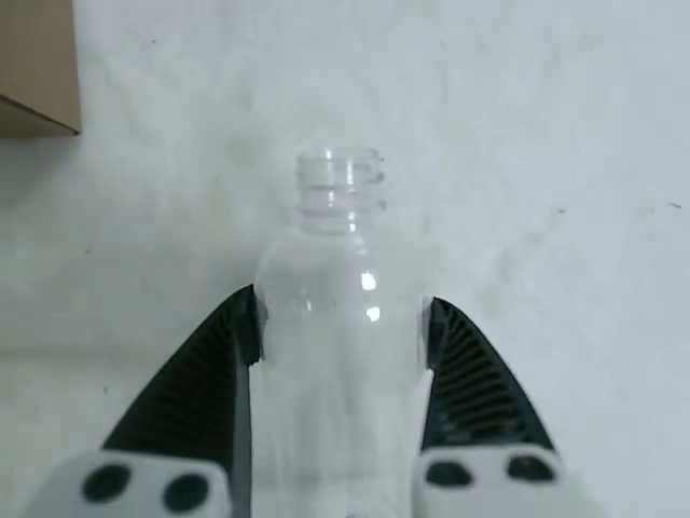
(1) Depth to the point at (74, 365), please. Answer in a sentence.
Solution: The camera is separated from the point at (74, 365) by 15.5 centimeters.
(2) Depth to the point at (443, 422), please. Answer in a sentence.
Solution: The camera is separated from the point at (443, 422) by 9.2 centimeters.
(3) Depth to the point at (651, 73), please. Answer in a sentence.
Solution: The camera is separated from the point at (651, 73) by 17.1 centimeters.
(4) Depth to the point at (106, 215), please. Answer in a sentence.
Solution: The camera is separated from the point at (106, 215) by 15.5 centimeters.
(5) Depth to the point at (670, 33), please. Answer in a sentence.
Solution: The camera is separated from the point at (670, 33) by 17.1 centimeters.
